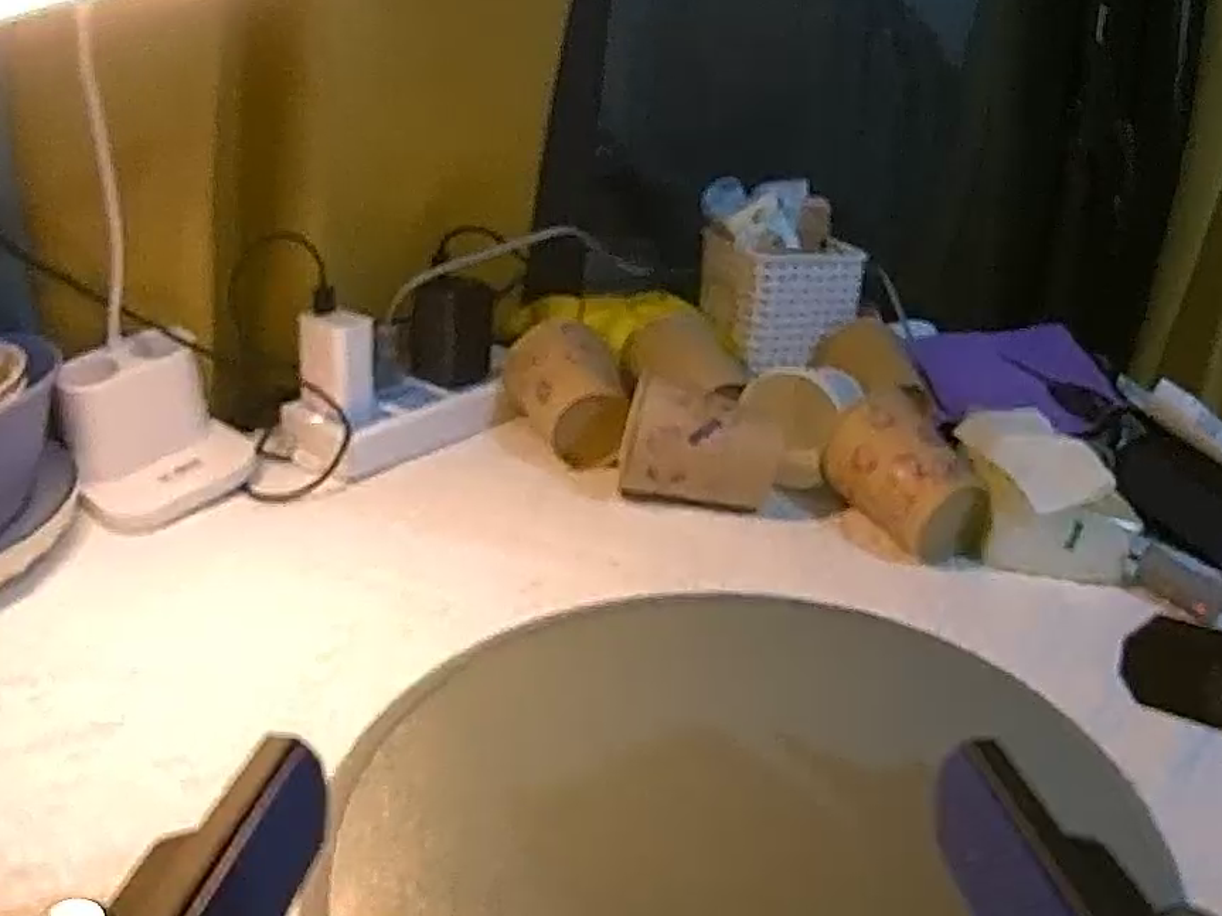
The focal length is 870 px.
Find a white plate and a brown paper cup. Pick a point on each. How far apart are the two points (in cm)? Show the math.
White plate: at (27, 535), depth ≈ 35.1 cm
Brown paper cup: at (561, 375), depth ≈ 51.3 cm
Difference in the image plane ≈ 27.0 cm
Depth difference = 51.3 - 35.1 = 16.2 cm
Total distance = √(difference in the image plane² + depth difference²) = √(27.0² + 16.2²) = 31.5 cm
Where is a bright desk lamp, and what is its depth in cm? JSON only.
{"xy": [152, 453], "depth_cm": 44.4}
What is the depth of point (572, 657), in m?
0.36
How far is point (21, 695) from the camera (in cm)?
29.2
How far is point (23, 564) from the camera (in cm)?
34.9
